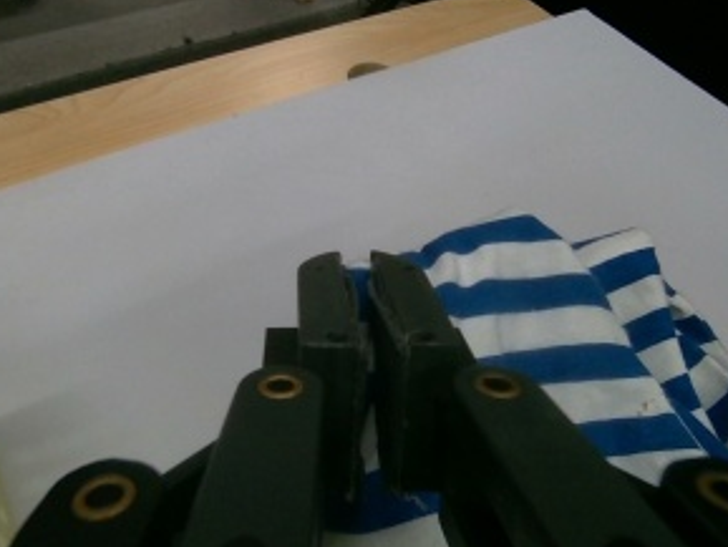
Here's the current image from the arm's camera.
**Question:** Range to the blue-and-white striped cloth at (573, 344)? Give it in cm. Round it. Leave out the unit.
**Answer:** 13

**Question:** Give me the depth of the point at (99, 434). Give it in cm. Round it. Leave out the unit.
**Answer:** 25

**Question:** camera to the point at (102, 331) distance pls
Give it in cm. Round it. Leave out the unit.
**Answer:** 27

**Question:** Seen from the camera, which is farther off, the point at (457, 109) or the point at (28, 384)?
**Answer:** point at (457, 109)

